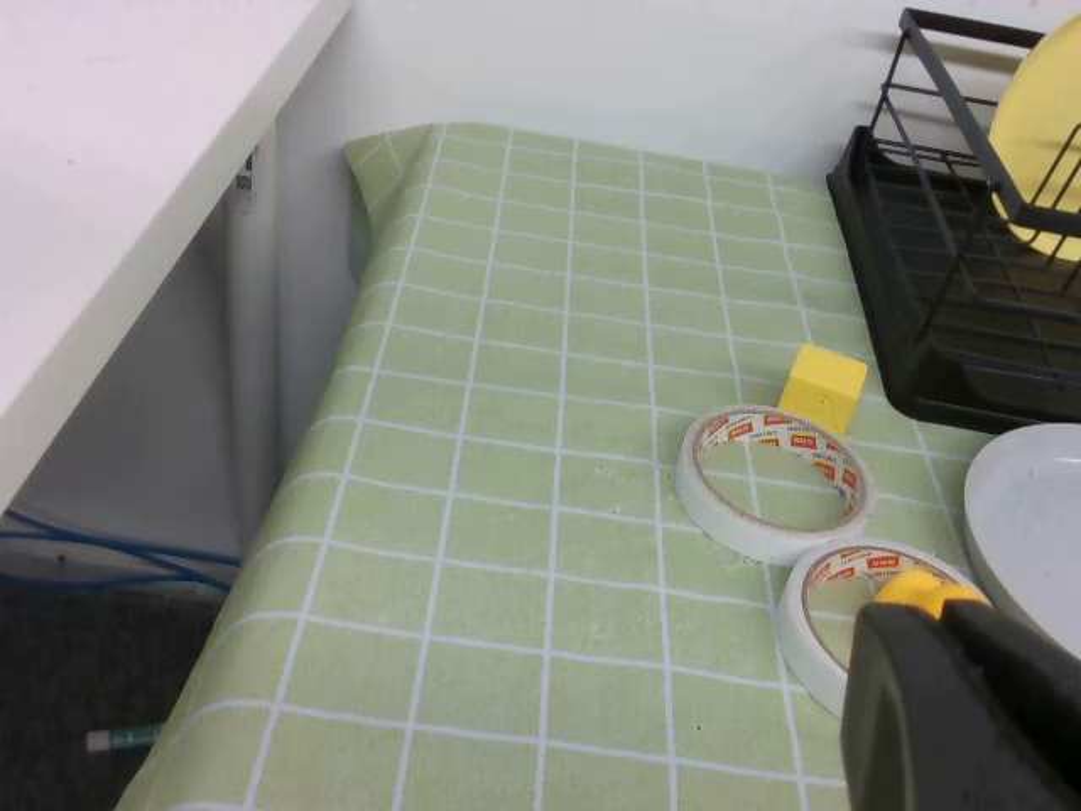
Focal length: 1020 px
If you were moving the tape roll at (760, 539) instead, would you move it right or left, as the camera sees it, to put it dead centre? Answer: left
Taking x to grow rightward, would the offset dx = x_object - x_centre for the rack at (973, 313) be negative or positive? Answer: positive
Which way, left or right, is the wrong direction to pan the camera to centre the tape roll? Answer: left
